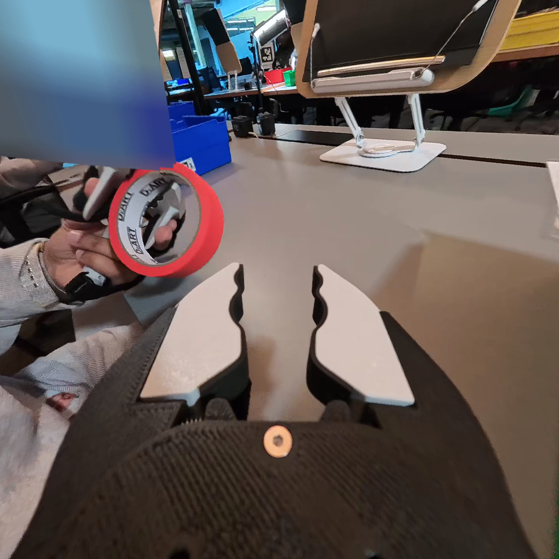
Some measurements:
### Check which of the blue bin seen at (202, 145) and the spot at (110, 298) is farther from the camera.
The blue bin seen at (202, 145), it's more distant.

### How much distance separates the camera from the grey table seen at (332, 226)? [cm]
Looks like 33.5 centimetres.

### Can you tell if the white laptop stand seen at (384, 154) is more than 20 centimetres away from the camera?
yes

### I want to know how far the blue bin seen at (202, 145) is from the grey table seen at (332, 226). [cm]
Estimated: 41.5 centimetres.

### Which is farther away in this picture, the spot at (269, 406) or the spot at (85, 201)?
That would be the spot at (85, 201).

